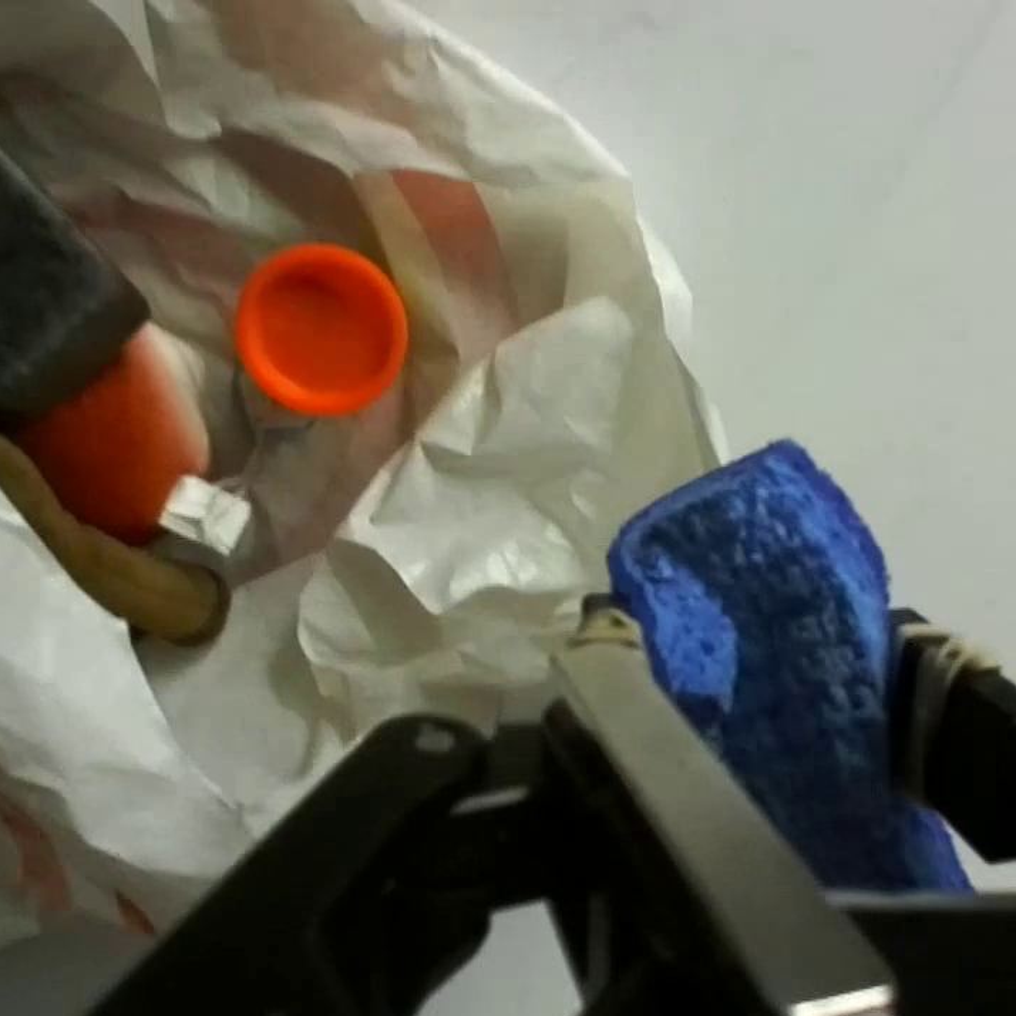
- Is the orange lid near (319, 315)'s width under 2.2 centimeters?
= no
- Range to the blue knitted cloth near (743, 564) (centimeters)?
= 15.4
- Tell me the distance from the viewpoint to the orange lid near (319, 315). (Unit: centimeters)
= 31.8
